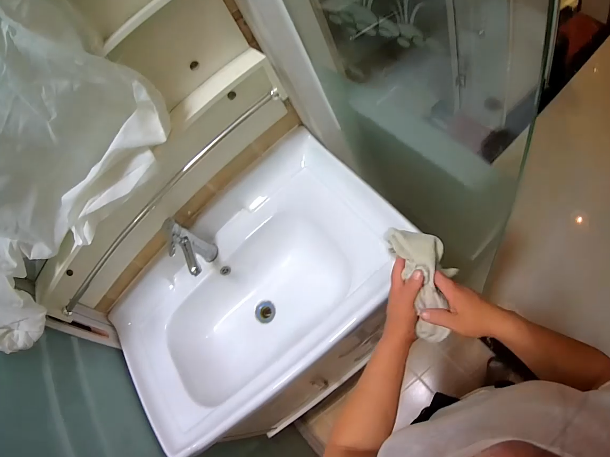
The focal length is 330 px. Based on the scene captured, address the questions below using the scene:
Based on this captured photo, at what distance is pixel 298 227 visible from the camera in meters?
0.837

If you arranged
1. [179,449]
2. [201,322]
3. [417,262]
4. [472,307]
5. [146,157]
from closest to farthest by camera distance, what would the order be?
[472,307] < [417,262] < [146,157] < [179,449] < [201,322]

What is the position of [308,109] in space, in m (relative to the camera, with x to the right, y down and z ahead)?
(0.003, -0.288, 0.754)

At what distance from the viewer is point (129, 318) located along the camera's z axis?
85.0 cm

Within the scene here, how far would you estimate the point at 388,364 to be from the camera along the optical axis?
0.432 meters

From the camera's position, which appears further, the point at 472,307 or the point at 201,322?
the point at 201,322

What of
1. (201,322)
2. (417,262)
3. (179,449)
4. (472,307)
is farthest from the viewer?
(201,322)

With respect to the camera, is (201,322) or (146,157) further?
(201,322)

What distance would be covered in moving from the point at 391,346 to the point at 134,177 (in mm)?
531

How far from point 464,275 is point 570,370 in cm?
76.4

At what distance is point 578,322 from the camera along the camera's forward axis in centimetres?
137.1

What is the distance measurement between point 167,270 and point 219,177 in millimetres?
310

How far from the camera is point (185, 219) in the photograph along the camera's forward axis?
82.5 centimetres

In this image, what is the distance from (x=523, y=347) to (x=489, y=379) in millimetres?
1004

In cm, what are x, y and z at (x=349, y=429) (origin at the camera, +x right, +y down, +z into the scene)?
(4.8, 27.7, 38.5)

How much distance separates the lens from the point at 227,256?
34.24 inches

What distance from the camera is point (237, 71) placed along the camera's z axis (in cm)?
56.5

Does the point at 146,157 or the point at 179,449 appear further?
the point at 179,449

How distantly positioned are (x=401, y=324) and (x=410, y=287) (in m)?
0.056

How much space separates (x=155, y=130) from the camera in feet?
1.735

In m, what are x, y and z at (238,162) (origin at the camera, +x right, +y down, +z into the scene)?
(-0.176, -0.168, 0.829)

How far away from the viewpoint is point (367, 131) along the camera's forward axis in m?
0.853

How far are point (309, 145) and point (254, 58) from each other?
306 mm
